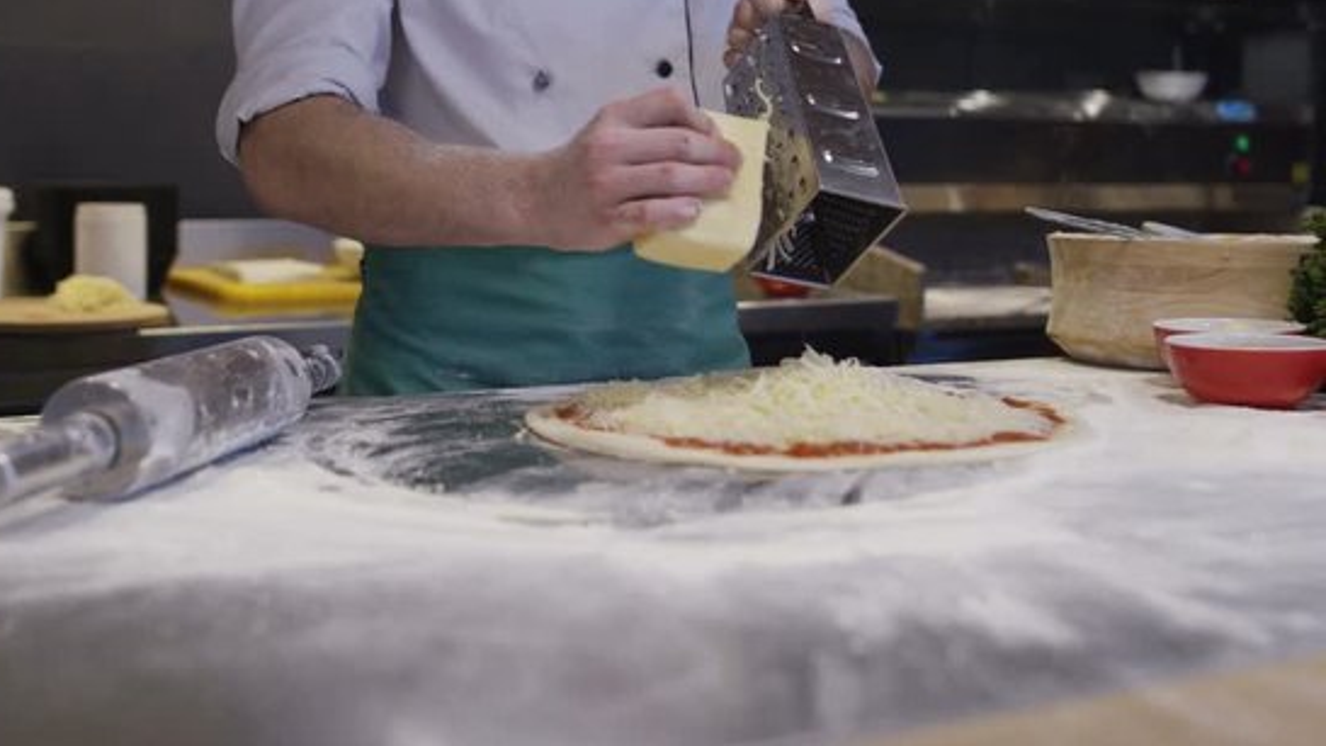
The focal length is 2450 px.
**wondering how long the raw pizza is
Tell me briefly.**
Roughly 0.35 m at its longest.

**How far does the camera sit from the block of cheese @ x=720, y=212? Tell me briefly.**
That's 1.56 m.

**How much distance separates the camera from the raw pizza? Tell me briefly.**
Around 1.56 m.

